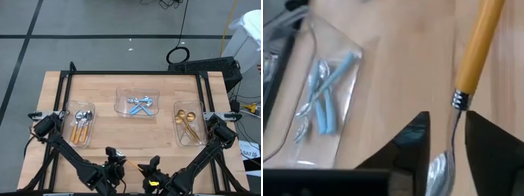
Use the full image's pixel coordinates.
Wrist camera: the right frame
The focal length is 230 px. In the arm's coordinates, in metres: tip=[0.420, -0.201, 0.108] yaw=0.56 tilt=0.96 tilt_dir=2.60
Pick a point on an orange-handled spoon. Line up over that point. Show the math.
Orange-handled spoon: pixel (482, 31)
Where the gripper would land: (510, 158)
Offset right in the image ~ 0.026 m (measured parallel to the ground, though from here the point appears left of the landing spot)
Offset up in the image ~ 0.037 m
Image right, in the arm's axes = (cos(yaw), sin(yaw)) = (cos(0.56), sin(0.56)) = (0.847, 0.531)
Image up, in the arm's axes = (-sin(yaw), cos(yaw)) = (-0.531, 0.847)
Move = offset right * image right + offset up * image up = 0.026 * (0.847, 0.531) + 0.037 * (-0.531, 0.847) = (0.002, 0.045) m
New position = tip + move = (0.420, -0.201) + (0.002, 0.045) = (0.422, -0.156) m
Distance to move = sqrt(0.002**2 + 0.045**2) = 0.045 m
Lined up to begin with (within 0.02 m)? 0.045 >= 0.02, so no
